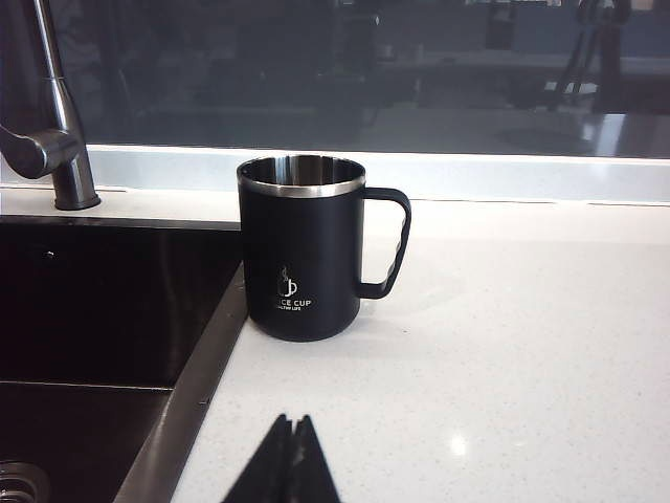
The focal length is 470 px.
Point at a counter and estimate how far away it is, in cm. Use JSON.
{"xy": [523, 346], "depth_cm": 32.1}
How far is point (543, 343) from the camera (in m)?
0.325
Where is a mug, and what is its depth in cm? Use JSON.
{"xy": [300, 253], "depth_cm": 29.1}
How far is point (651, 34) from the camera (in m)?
0.536
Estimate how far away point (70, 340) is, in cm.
37.5
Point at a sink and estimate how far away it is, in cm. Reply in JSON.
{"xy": [187, 389], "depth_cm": 27.3}
